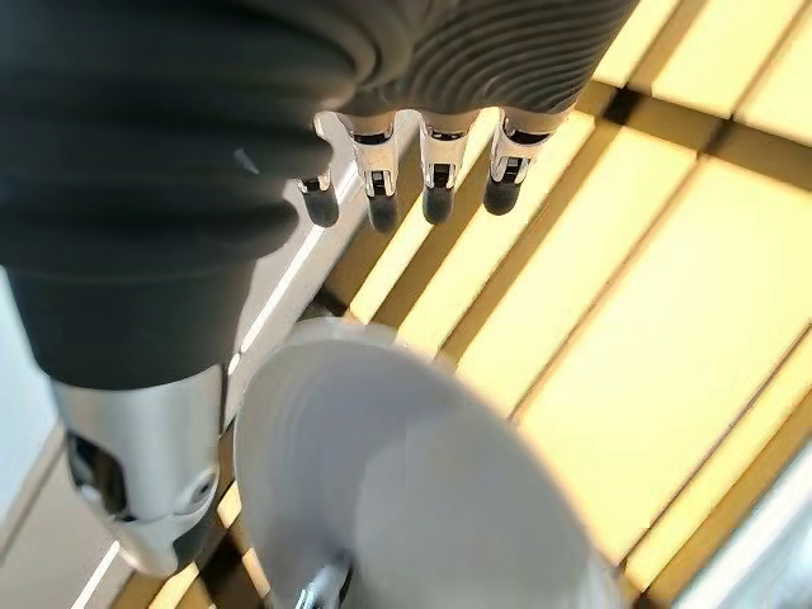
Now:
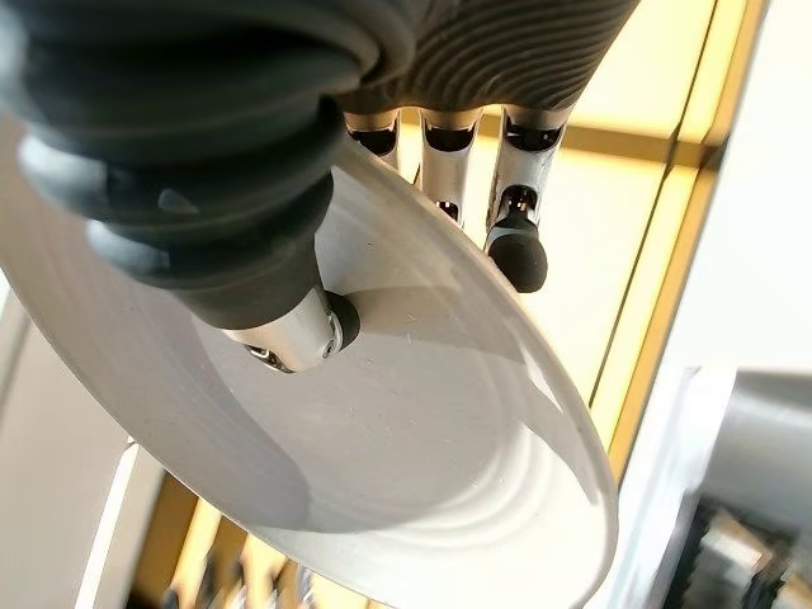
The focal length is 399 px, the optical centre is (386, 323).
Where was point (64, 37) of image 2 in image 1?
on the gripper
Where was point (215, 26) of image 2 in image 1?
on the gripper
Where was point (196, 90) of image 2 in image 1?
on the gripper
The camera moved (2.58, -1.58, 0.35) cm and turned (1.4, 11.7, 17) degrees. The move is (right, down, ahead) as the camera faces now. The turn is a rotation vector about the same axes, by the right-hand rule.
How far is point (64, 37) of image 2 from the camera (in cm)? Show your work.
Match in image 1: it moves with the camera, so can't triangulate
Estimated depth ≈ 4.0 cm
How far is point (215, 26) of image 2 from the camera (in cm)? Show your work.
Match in image 1: it moves with the camera, so can't triangulate
Estimated depth ≈ 4.2 cm
